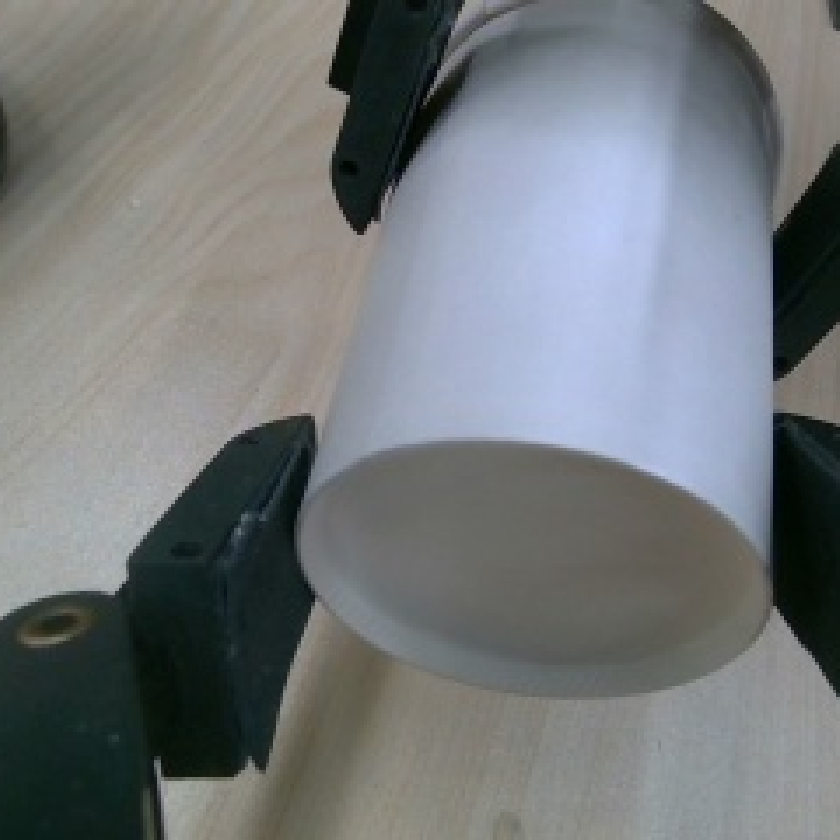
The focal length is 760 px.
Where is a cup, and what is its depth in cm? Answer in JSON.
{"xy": [568, 316], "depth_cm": 7.2}
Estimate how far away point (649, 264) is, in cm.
7.7
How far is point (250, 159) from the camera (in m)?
0.202
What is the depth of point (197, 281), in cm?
17.8
